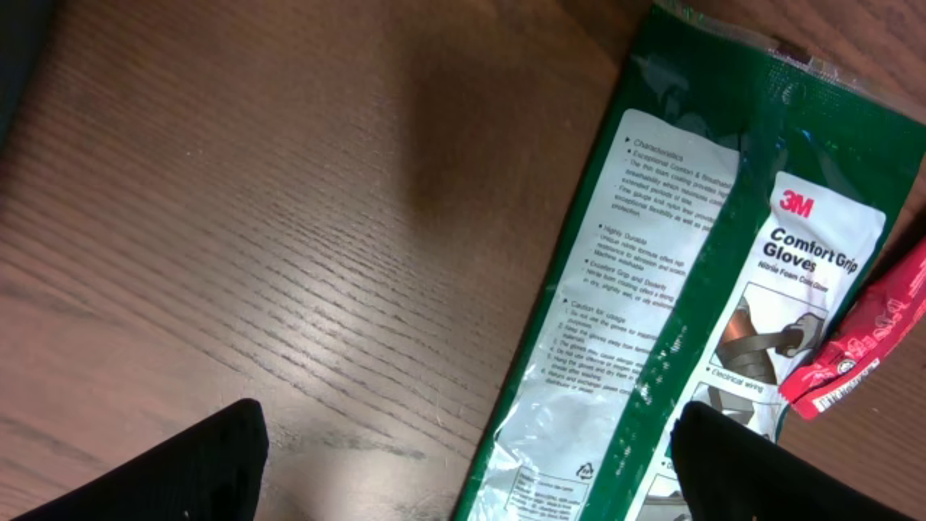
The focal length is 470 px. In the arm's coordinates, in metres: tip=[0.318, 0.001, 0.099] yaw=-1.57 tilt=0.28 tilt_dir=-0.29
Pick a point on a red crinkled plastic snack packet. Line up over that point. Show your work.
Red crinkled plastic snack packet: pixel (886, 313)
Where the gripper would land: (444, 292)
Offset right in the picture ≈ 0.191 m
Offset up in the picture ≈ -0.007 m
Picture right, in the arm's axes = (cos(yaw), sin(yaw)) = (cos(-1.57), sin(-1.57)) = (0.001, -1.000)
Picture up, in the arm's axes = (-sin(yaw), cos(yaw)) = (1.000, 0.001)
Move = offset right * picture right + offset up * picture up = 0.191 * (0.001, -1.000) + (-0.007) * (1.000, 0.001) = (-0.007, -0.191) m
New position = tip + move = (0.318, 0.001) + (-0.007, -0.191) = (0.311, -0.190) m
Length of the move = sqrt((-0.007)^2 + (-0.191)^2) = 0.191 m
Already lined up (within 0.02 m)? 0.191 >= 0.02, so no
